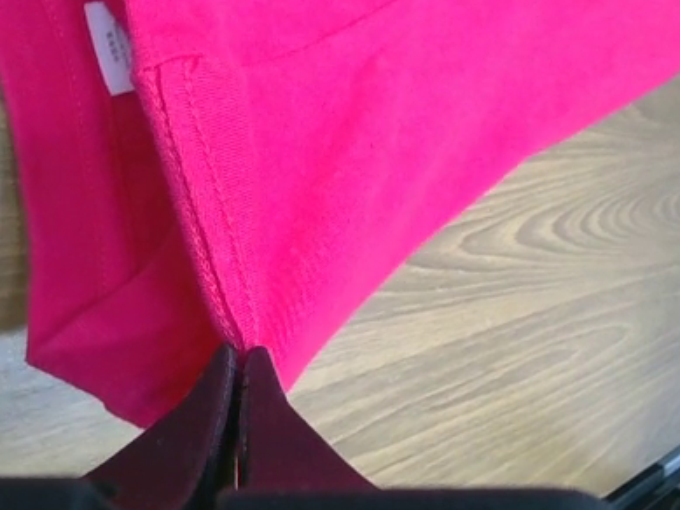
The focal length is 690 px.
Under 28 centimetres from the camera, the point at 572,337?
Nope
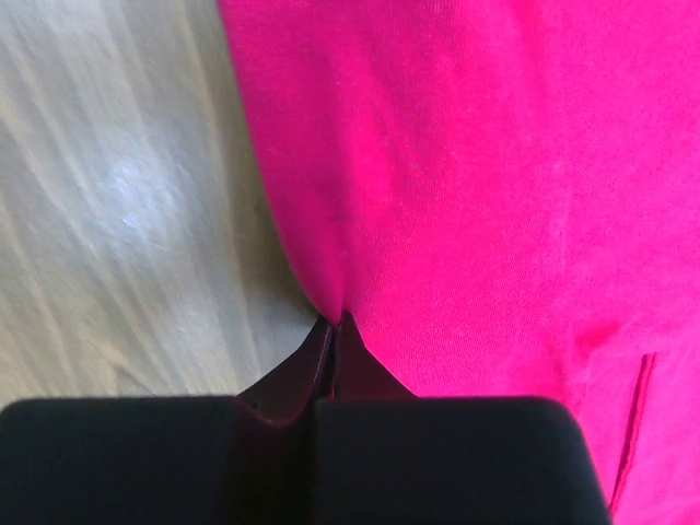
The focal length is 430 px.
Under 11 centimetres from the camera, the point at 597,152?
Nope
